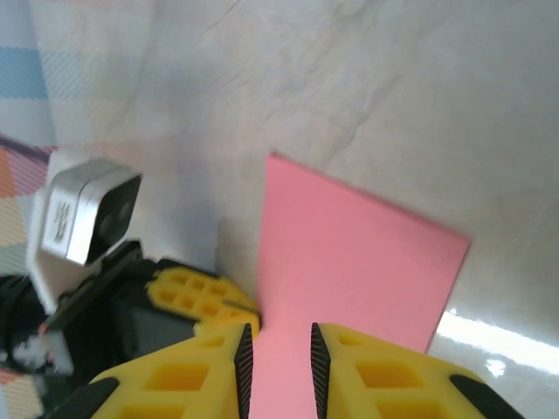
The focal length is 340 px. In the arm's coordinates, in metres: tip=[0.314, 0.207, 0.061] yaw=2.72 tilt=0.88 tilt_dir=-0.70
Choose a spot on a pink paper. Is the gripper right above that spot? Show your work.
Pink paper: at (348, 259)
Going straight down, the gripper lands at: (390, 281)
Error right in the picture ≈ -0.020 m
Error up in the picture ≈ 0.003 m
Picture right, in the arm's axes = (cos(yaw), sin(yaw)) = (cos(2.72), sin(2.72)) = (-0.912, 0.409)
Picture up, in the arm's axes = (-sin(yaw), cos(yaw)) = (-0.409, -0.912)
Move = error right × picture right + error up × picture up = -0.020 × (-0.912, 0.409) + 0.003 × (-0.409, -0.912) = (0.017, -0.011) m
Goal = tip + move = (0.314, 0.207) + (0.017, -0.011) = (0.331, 0.196) m
Length of the move = √(0.017² + (-0.011)²) = 0.02025 m
Lined up (within 0.02 m)? 0.02025 ≥ 0.02, so no
